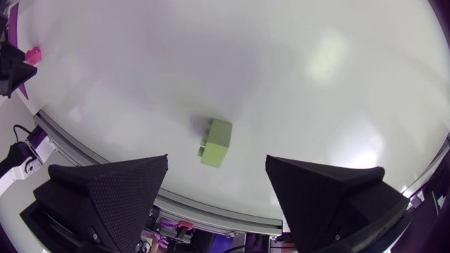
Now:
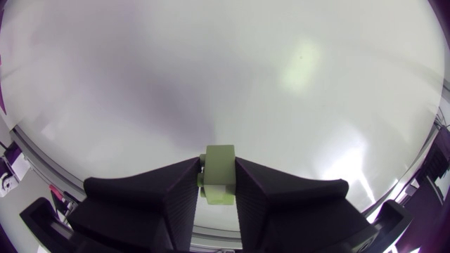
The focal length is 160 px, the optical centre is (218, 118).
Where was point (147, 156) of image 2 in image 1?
[174, 139]
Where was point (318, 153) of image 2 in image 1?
[336, 149]
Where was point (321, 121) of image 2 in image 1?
[343, 119]
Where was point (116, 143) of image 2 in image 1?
[144, 126]
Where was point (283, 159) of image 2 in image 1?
[304, 150]
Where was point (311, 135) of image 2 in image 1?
[332, 131]
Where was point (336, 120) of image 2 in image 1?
[356, 119]
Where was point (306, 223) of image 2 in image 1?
on the gripper
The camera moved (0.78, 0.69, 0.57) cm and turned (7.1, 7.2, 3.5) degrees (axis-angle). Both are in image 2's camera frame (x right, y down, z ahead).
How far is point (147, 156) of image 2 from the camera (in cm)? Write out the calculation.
Match in image 1: (174, 139)
Lens distortion: too large to triangulate
Depth by eye: about 15.1 cm
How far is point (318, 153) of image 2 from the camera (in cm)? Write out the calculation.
Match in image 1: (336, 149)
Lens distortion: too large to triangulate
Depth by eye: about 14.9 cm
